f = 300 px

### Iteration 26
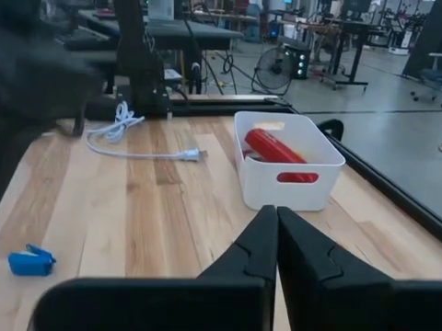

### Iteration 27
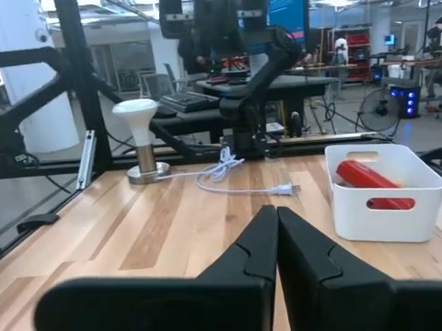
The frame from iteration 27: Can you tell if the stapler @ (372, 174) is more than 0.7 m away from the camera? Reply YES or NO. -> NO
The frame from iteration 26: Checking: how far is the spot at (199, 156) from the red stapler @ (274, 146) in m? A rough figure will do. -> It comes to 0.15 m.
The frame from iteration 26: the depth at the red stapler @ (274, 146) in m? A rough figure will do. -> The camera is 0.48 m from the red stapler @ (274, 146).
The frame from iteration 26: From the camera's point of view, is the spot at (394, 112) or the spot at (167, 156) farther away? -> The spot at (394, 112) is the more distant one.
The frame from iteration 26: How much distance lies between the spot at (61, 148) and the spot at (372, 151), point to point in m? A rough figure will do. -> Approximately 2.92 m.
